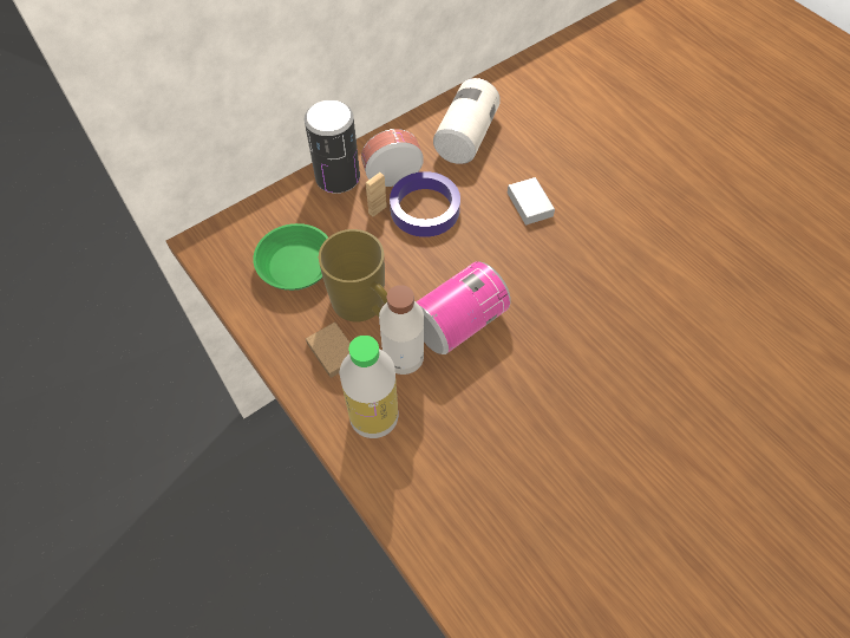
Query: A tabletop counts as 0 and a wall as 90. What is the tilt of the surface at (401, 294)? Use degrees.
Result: 0°
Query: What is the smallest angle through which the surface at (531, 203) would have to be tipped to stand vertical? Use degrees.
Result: 90°
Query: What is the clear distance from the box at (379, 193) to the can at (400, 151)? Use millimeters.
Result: 24 mm
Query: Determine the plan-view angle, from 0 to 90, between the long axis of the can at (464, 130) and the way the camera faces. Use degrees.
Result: 21°
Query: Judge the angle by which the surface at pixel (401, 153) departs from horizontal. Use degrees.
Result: 89°
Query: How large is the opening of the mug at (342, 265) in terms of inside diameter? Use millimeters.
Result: 73 mm
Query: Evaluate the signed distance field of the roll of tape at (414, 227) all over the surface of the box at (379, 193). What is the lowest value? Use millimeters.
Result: 6 mm
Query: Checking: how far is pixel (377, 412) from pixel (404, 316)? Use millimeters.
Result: 111 mm
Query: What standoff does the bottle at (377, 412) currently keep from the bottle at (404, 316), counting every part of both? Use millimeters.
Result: 32 mm
